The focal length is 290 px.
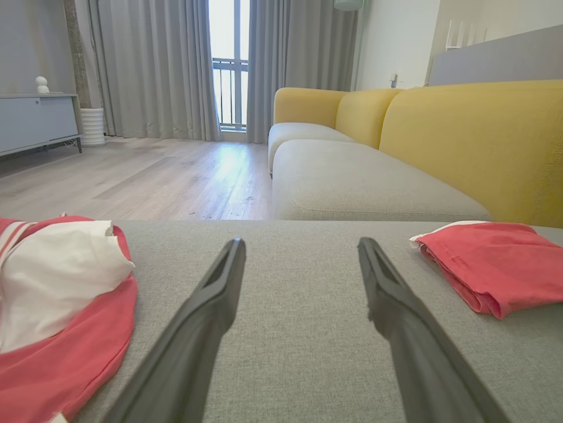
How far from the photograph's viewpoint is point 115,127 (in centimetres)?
365.2

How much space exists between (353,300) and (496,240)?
0.189m

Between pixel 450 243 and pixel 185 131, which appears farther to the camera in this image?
pixel 185 131

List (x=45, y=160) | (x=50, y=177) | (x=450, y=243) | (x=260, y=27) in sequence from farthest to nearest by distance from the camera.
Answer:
(x=260, y=27), (x=45, y=160), (x=50, y=177), (x=450, y=243)

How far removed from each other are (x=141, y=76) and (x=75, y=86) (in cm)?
73.9

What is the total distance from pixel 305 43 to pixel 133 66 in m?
2.019

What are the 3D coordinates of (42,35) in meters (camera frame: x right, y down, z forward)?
(-2.114, -1.557, 2.604)

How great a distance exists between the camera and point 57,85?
9.208 feet

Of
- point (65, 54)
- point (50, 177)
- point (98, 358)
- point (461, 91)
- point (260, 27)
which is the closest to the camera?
point (98, 358)

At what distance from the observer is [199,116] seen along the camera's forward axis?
3.648 metres

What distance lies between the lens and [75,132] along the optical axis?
259.1 centimetres

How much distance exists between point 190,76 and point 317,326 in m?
3.820

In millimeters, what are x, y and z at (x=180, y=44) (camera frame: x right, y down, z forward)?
(-1154, -1912, 3390)

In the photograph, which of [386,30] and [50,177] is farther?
[386,30]

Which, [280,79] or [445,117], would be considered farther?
[280,79]

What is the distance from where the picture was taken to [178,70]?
137.07 inches

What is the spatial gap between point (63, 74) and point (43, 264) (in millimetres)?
3534

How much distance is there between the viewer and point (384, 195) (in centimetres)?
71.4

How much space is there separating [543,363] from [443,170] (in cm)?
92.4

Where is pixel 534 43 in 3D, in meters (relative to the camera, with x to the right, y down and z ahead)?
(0.934, -0.626, 0.981)

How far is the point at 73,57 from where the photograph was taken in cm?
280.8

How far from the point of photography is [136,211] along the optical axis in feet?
4.865

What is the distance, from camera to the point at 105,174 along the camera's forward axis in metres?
2.060
